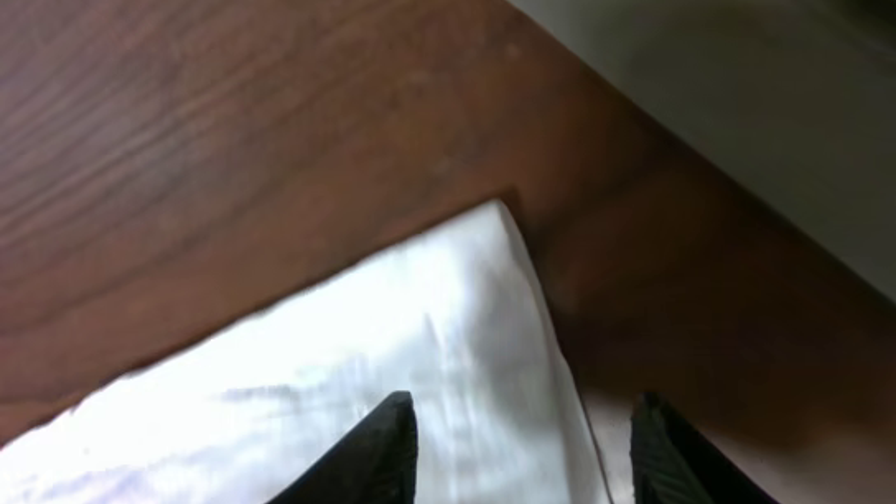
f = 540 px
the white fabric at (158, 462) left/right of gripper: Left
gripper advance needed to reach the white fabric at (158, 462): 0.05 m
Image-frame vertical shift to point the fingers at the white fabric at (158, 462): Down
